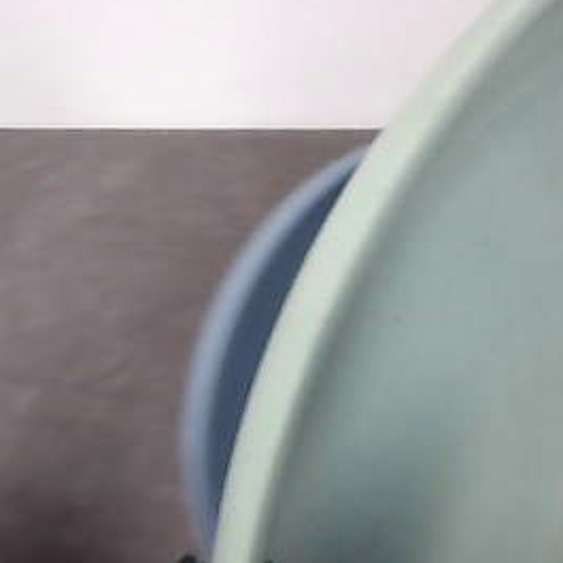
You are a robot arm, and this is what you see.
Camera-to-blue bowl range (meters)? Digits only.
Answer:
0.307
